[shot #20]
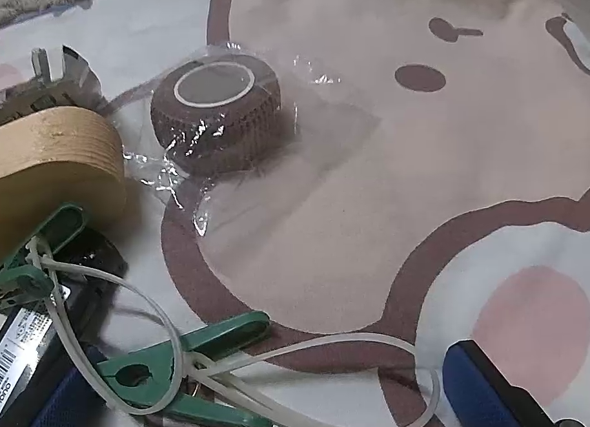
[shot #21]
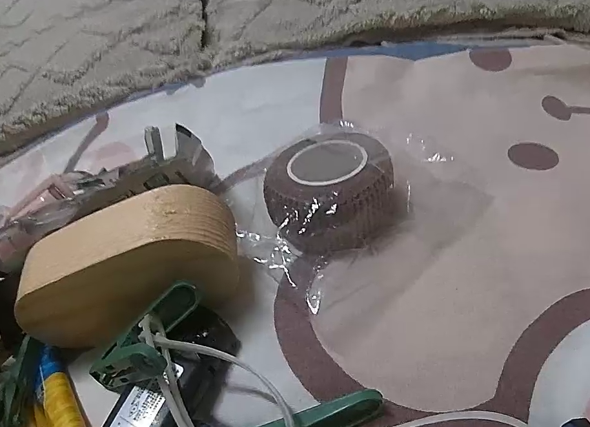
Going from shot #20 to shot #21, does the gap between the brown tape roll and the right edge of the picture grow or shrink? shrink
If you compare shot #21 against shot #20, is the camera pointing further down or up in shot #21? up
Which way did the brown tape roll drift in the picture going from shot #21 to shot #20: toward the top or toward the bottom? toward the top
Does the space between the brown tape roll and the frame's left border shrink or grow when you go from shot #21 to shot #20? shrink
